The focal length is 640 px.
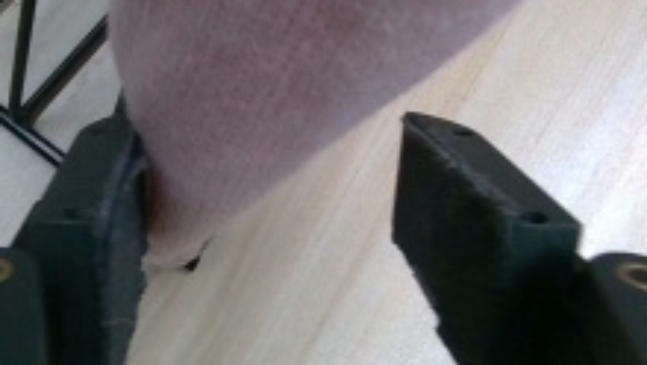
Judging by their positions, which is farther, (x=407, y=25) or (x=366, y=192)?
(x=366, y=192)

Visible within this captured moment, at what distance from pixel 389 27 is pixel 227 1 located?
0.060 feet

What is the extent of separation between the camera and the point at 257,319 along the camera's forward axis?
179mm

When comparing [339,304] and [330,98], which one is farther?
[339,304]

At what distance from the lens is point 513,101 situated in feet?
0.684

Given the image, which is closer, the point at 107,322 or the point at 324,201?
the point at 107,322

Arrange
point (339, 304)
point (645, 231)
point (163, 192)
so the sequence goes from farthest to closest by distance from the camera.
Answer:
point (645, 231) > point (339, 304) > point (163, 192)

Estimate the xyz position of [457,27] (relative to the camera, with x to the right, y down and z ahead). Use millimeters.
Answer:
(14, -16, 68)

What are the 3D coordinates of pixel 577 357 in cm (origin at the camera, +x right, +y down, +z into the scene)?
(2.7, 1.9, 7.7)

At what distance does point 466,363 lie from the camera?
0.088m

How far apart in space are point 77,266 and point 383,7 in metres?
0.043

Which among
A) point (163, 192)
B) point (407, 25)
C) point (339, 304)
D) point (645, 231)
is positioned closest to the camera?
point (407, 25)

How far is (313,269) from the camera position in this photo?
0.606ft

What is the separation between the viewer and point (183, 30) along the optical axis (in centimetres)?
6.4

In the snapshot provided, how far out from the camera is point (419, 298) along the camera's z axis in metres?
0.189

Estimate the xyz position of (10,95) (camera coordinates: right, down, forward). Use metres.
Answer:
(-0.084, -0.023, 0.161)

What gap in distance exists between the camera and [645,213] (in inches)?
8.21

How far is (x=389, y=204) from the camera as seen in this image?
0.193m

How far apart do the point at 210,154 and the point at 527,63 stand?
16.0 cm

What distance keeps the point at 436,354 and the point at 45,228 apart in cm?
14.1

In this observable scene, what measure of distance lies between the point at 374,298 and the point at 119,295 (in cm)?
11.9

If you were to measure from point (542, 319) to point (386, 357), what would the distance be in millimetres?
108

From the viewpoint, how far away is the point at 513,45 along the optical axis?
213mm
